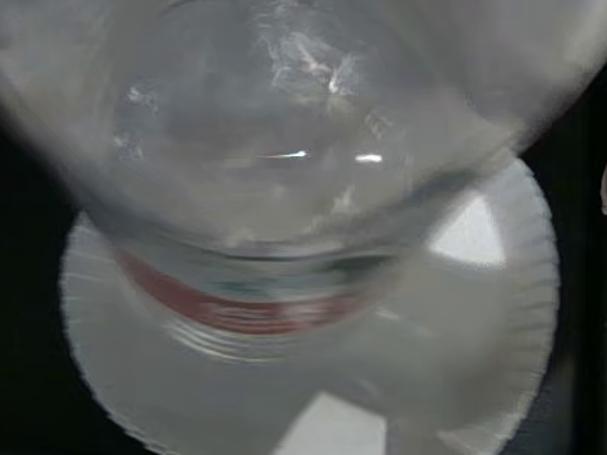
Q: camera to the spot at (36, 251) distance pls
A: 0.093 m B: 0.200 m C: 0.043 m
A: B
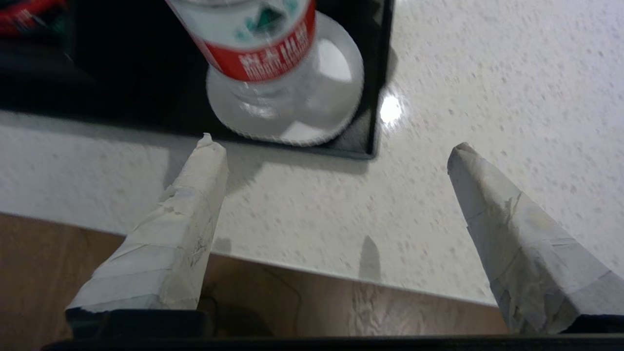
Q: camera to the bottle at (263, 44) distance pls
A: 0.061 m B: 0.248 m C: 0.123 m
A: C
